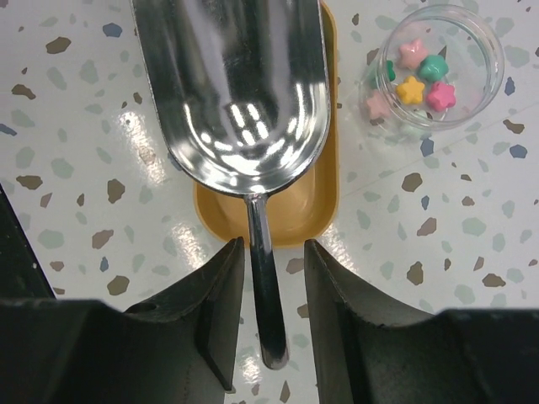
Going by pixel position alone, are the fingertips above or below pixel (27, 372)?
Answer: above
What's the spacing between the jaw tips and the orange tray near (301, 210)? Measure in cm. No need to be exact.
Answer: 13
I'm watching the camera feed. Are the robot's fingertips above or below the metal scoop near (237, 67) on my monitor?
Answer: below
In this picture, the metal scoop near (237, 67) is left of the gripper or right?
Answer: left
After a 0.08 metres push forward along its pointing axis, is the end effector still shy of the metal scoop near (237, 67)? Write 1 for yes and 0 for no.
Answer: 0
